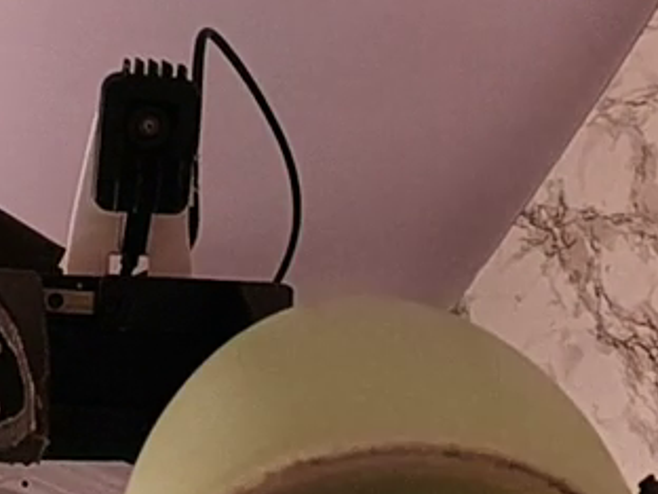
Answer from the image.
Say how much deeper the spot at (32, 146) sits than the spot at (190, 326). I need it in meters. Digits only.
0.424

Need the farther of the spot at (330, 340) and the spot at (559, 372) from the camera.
spot at (559, 372)

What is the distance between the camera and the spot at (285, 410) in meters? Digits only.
0.076

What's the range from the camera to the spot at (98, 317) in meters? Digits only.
0.249

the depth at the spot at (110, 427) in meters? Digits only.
0.249

